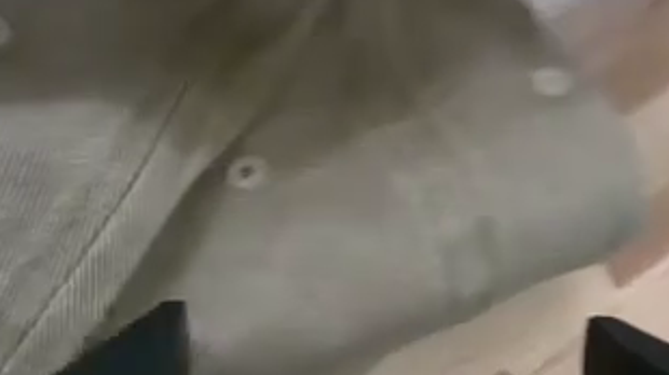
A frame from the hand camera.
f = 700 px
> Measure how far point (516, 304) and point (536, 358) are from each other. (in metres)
0.019 m
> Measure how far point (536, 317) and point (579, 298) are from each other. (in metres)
0.015 m
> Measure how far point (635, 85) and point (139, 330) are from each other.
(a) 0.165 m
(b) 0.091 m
(a)
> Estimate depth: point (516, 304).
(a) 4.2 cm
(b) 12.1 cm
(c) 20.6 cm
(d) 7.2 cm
(c)
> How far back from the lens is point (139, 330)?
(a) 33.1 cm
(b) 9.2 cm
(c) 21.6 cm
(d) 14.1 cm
(b)
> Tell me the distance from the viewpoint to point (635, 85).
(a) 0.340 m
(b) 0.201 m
(b)
